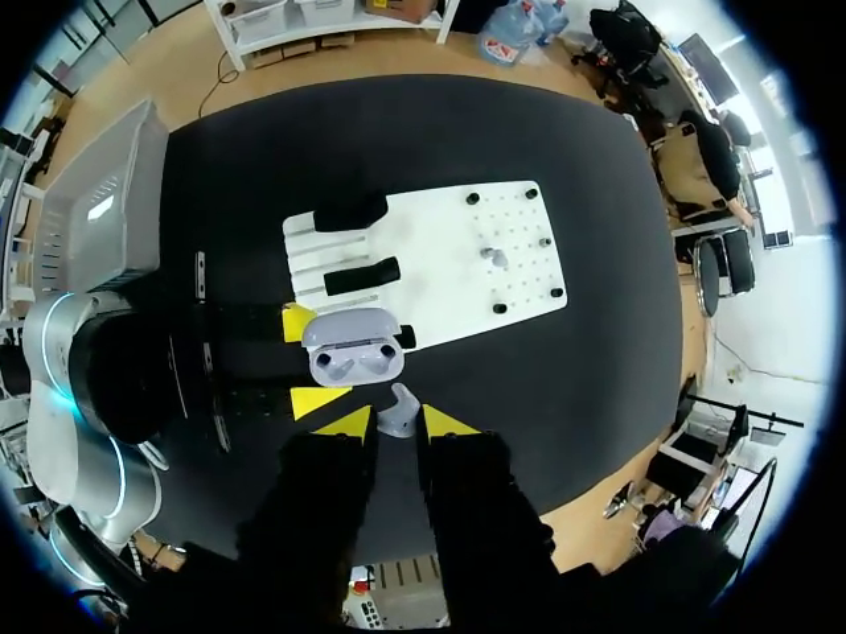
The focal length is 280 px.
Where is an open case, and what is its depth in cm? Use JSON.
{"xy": [352, 357], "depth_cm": 14.0}
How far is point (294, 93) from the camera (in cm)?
25.7
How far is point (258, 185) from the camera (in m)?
0.255
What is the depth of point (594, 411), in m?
0.315
